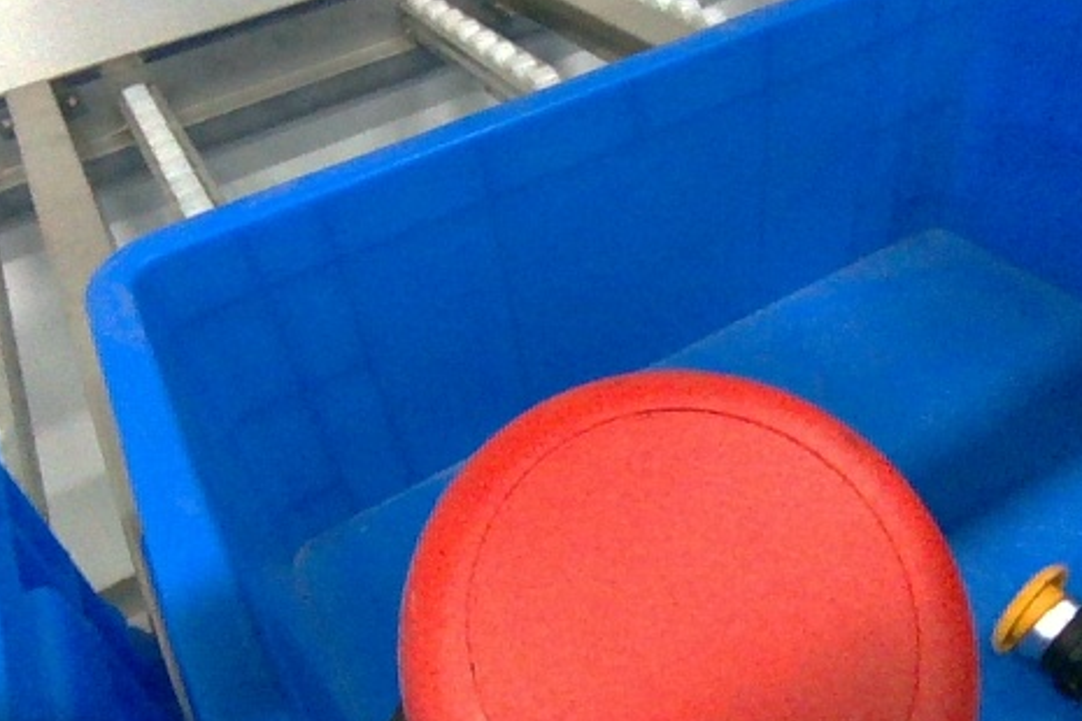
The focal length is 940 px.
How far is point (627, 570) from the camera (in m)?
0.062
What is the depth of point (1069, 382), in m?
0.440
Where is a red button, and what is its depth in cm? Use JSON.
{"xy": [687, 631], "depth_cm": 6.1}
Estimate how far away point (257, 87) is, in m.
0.876
